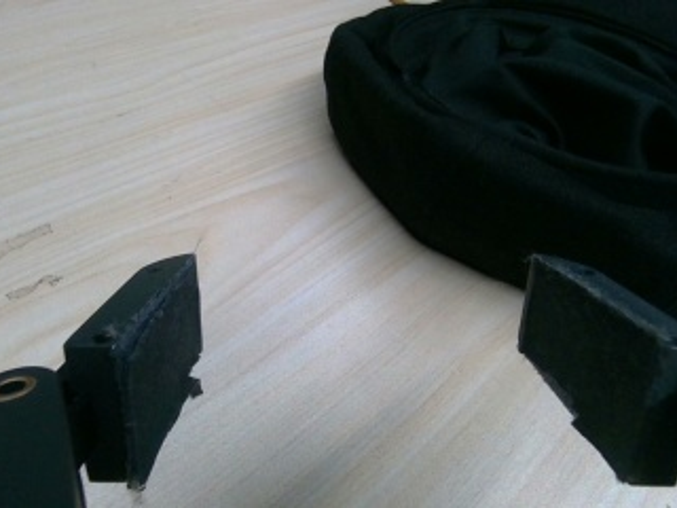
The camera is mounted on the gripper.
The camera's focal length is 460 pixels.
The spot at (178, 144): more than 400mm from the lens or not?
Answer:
No
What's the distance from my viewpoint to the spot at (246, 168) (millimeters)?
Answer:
223mm
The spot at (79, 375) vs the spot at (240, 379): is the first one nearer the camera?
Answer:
Yes
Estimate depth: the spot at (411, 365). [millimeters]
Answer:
169mm
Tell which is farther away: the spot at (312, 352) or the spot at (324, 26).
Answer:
The spot at (324, 26)
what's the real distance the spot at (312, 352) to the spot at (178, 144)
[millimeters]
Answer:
130mm
